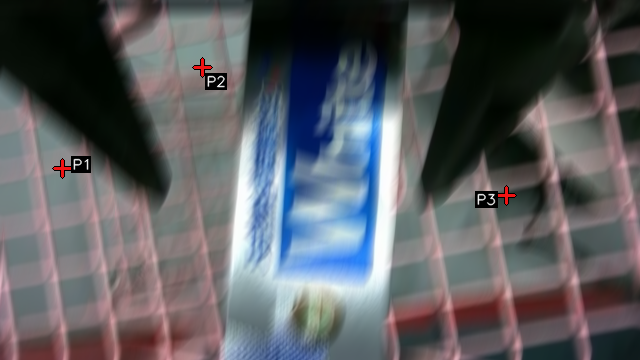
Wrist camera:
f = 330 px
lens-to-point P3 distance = 74.7 cm
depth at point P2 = 73.6 cm
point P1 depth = 74.7 cm
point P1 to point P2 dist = 40.1 cm
